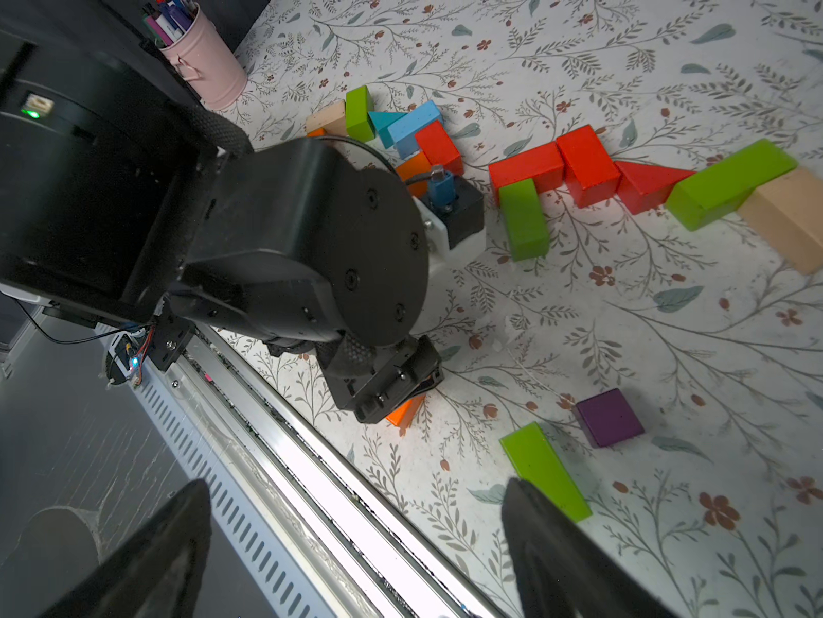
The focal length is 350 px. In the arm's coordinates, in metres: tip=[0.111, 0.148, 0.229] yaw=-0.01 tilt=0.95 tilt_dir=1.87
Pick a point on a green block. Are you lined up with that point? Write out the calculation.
Green block: pixel (711, 194)
Where the gripper would land, going straight down: (470, 482)
Offset right in the picture ~ 0.197 m
Offset up in the picture ~ 0.181 m
Picture right, in the arm's axes = (cos(yaw), sin(yaw)) = (cos(-0.01), sin(-0.01)) = (1.000, -0.010)
Picture up, in the arm's axes = (-sin(yaw), cos(yaw)) = (0.010, 1.000)
Move = offset right * picture right + offset up * picture up = 0.197 * (1.000, -0.010) + 0.181 * (0.010, 1.000) = (0.199, 0.179) m
Goal = tip + move = (0.111, 0.148) + (0.199, 0.179) = (0.310, 0.327) m
Distance to move = sqrt(0.199**2 + 0.179**2) = 0.268 m
Lined up (within 0.02 m)? 0.268 >= 0.02, so no
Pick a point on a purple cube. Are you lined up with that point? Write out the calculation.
Purple cube: pixel (608, 421)
Where the gripper would land, going straight down: (470, 482)
Offset right in the picture ~ 0.099 m
Offset up in the picture ~ 0.037 m
Picture right, in the arm's axes = (cos(yaw), sin(yaw)) = (cos(-0.01), sin(-0.01)) = (1.000, -0.010)
Picture up, in the arm's axes = (-sin(yaw), cos(yaw)) = (0.010, 1.000)
Move = offset right * picture right + offset up * picture up = 0.099 * (1.000, -0.010) + 0.037 * (0.010, 1.000) = (0.099, 0.036) m
Goal = tip + move = (0.111, 0.148) + (0.099, 0.036) = (0.210, 0.184) m
Distance to move = sqrt(0.099**2 + 0.036**2) = 0.105 m
Lined up (within 0.02 m)? 0.105 >= 0.02, so no
